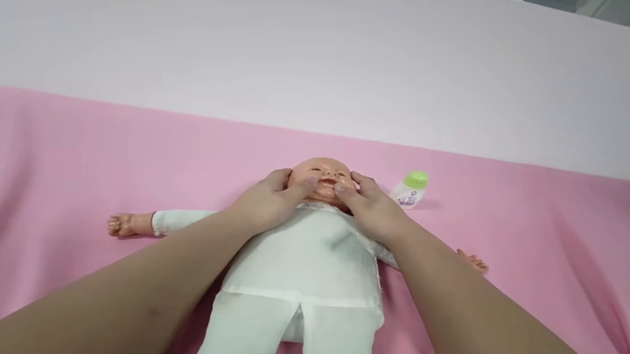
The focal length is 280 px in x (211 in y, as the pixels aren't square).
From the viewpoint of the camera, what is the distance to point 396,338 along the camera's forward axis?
270 mm

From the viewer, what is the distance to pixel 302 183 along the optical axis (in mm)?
347

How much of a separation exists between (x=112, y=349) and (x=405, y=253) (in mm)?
278

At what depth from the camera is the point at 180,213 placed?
1.145 ft

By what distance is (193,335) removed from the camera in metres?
0.228

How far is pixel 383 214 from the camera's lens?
325mm

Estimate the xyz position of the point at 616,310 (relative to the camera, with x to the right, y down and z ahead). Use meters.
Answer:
(0.405, 0.240, 0.359)

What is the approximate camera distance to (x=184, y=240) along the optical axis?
9.97 inches

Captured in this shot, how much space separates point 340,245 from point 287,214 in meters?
0.077

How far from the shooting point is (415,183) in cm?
49.3

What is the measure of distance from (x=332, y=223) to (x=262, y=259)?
103 mm

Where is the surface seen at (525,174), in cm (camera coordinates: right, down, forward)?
(64.8, -0.7, 87.4)

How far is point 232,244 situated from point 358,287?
14.1 cm

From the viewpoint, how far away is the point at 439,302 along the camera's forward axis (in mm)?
265

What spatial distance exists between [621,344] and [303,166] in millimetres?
496

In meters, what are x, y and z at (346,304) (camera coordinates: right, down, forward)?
(0.029, 0.154, 0.239)

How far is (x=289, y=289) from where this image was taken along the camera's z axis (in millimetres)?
243

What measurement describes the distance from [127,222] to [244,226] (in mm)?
169
